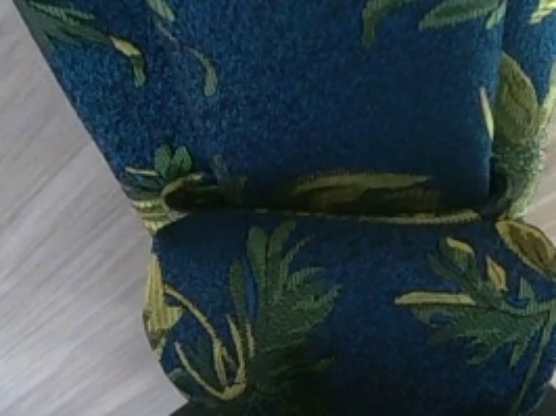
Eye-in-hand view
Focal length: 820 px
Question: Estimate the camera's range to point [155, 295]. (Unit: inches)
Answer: 3.6in.

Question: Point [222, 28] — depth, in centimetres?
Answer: 7.6cm.

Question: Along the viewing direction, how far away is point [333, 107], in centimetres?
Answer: 7.9cm.

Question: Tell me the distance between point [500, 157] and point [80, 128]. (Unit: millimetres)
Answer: 57mm.

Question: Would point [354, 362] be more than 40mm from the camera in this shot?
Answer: Yes.

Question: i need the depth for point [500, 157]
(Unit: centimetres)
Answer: 8.8cm.

